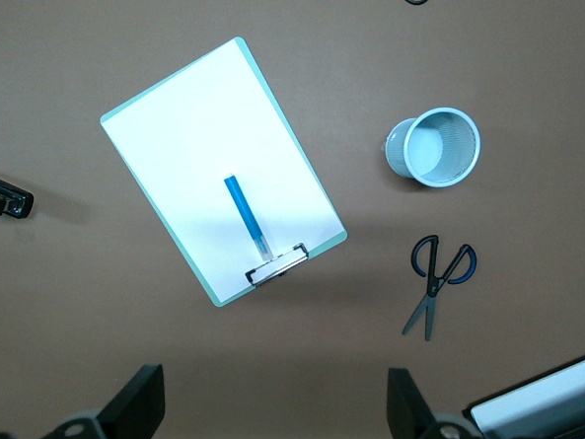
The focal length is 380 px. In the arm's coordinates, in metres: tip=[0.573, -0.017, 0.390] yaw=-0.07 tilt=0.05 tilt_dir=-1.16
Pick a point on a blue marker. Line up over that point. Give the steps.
Blue marker: at (253, 226)
Going straight down, the gripper lands at: (287, 236)
Error right in the picture ≈ -0.047 m
Error up in the picture ≈ 0.016 m
Picture right, in the arm's axes = (cos(yaw), sin(yaw)) = (cos(-0.07), sin(-0.07)) = (0.998, -0.070)
Picture up, in the arm's axes = (-sin(yaw), cos(yaw)) = (0.070, 0.998)
Move = error right · picture right + error up · picture up = -0.047 · (0.998, -0.070) + 0.016 · (0.070, 0.998) = (-0.046, 0.019) m
Target = tip + move = (0.573, -0.017) + (-0.046, 0.019) = (0.527, 0.002) m
Distance to move = √((-0.046)² + 0.019²) = 0.050 m
Already lined up (within 0.02 m)? 0.050 ≥ 0.02, so no
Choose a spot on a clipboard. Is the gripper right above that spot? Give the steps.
Clipboard: at (208, 123)
Going straight down, the gripper lands at: (287, 236)
Error right in the picture ≈ -0.104 m
Error up in the picture ≈ 0.156 m
Picture right, in the arm's axes = (cos(yaw), sin(yaw)) = (cos(-0.07), sin(-0.07)) = (0.998, -0.070)
Picture up, in the arm's axes = (-sin(yaw), cos(yaw)) = (0.070, 0.998)
Move = error right · picture right + error up · picture up = -0.104 · (0.998, -0.070) + 0.156 · (0.070, 0.998) = (-0.093, 0.163) m
Target = tip + move = (0.573, -0.017) + (-0.093, 0.163) = (0.480, 0.146) m
Distance to move = √((-0.093)² + 0.163²) = 0.188 m
Lined up (within 0.02 m)? 0.188 ≥ 0.02, so no
